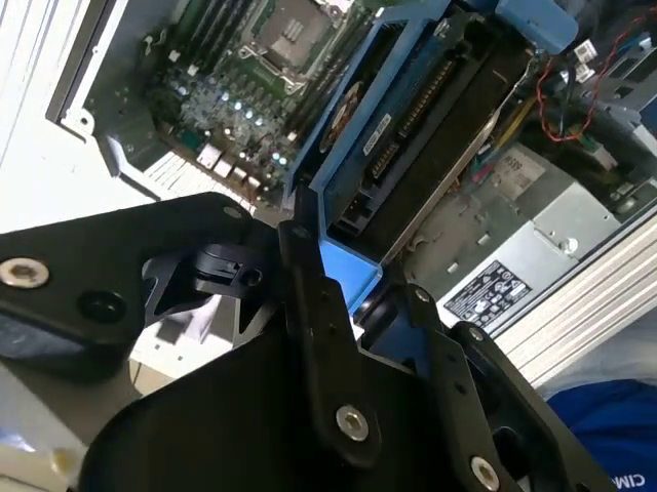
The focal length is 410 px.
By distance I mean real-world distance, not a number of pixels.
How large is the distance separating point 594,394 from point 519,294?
0.797m

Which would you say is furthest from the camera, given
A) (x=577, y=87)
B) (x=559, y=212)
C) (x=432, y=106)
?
(x=577, y=87)

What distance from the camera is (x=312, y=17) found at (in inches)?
15.18

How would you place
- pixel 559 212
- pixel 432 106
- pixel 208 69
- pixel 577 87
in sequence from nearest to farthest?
1. pixel 432 106
2. pixel 559 212
3. pixel 577 87
4. pixel 208 69

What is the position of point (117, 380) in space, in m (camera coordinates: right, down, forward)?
(-0.035, 0.022, 0.067)

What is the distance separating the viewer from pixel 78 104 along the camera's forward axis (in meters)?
0.288

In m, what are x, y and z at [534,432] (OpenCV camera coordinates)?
(0.046, 0.042, 0.089)

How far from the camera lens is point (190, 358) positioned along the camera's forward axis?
638 millimetres

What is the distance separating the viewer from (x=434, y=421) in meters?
0.076

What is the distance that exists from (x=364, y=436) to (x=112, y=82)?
1.207 feet

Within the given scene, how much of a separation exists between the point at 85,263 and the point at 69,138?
0.925 ft

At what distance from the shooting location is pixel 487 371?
0.342 ft

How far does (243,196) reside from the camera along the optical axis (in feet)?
1.457

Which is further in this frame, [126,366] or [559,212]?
[559,212]

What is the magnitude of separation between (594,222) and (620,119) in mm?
84

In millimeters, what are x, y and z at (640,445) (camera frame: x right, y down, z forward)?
(630, 404, 813)

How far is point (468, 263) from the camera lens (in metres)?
0.361

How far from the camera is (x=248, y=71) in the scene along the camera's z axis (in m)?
0.410

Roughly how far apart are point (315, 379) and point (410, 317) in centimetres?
4.8

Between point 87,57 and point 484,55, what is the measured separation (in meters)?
0.273

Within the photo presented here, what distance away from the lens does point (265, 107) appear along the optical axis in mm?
427

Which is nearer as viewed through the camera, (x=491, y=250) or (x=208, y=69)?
(x=491, y=250)

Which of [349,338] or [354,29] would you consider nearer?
[349,338]
